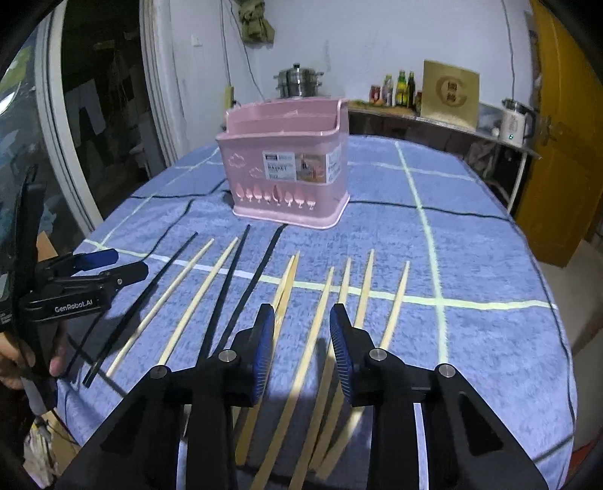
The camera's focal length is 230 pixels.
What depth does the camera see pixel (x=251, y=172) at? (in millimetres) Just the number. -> 256
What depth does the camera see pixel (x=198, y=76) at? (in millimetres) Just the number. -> 904
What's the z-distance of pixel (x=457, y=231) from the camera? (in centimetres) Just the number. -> 23.5
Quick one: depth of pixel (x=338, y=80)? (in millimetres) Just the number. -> 1219
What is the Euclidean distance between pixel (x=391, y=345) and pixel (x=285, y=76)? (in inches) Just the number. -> 55.8
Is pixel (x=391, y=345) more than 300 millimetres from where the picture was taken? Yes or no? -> No
